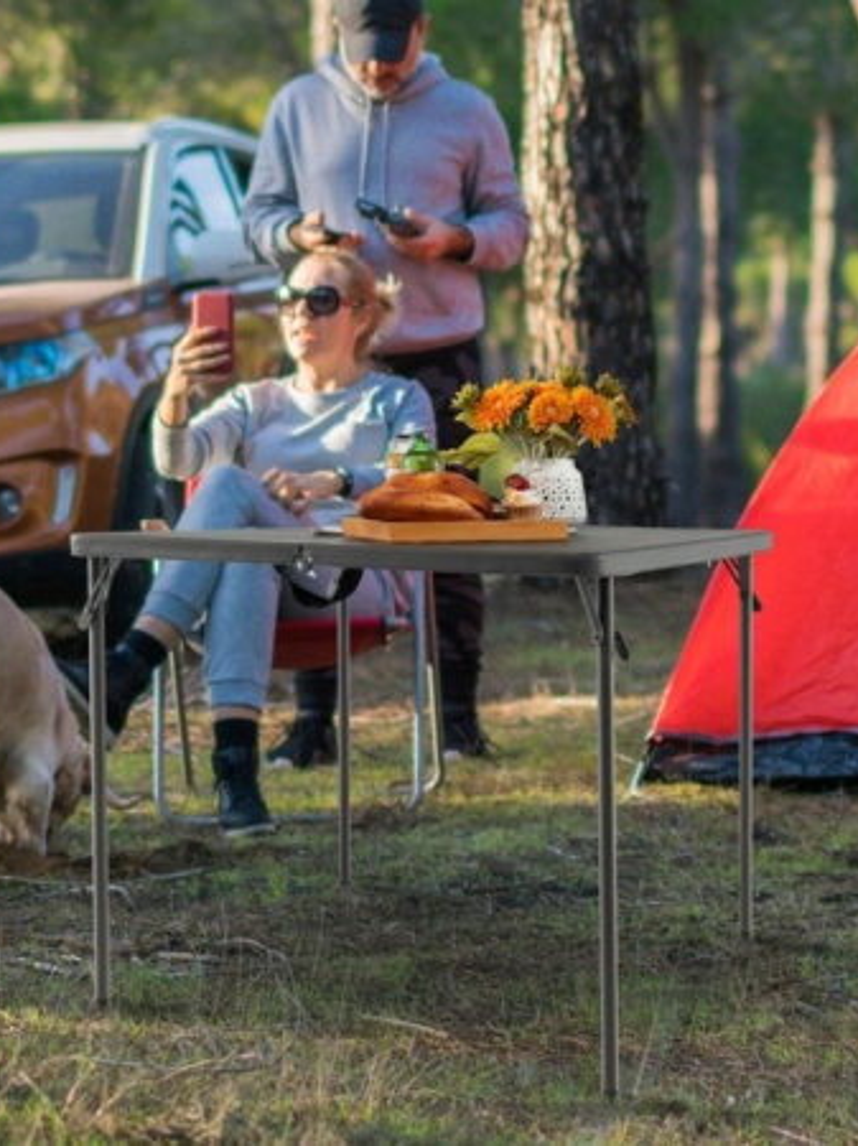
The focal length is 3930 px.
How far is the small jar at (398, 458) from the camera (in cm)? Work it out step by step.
Endpoints: (399, 433), (388, 480)
Real size ≈ 8.7 cm
Size in the image = √((399 − 388)² + (480 − 433)²) = 48 px
Depth = focal length × real size ÷ size in the image = 3930 × 8.7 ÷ 48 = 712.3 cm
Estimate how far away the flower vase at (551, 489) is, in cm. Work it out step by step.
Endpoints: (515, 471), (580, 471)
Real size ≈ 11.7 cm
Size in the image = 580 − 515 = 65 px
Depth = focal length × real size ÷ size in the image = 3930 × 11.7 ÷ 65 = 707.4 cm
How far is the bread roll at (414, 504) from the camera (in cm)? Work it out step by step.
Endpoints: (357, 507), (486, 516)
Real size ≈ 21.6 cm
Size in the image = √((486 − 357)² + (516 − 507)²) = 129 px
Depth = focal length × real size ÷ size in the image = 3930 × 21.6 ÷ 129 = 658.0 cm
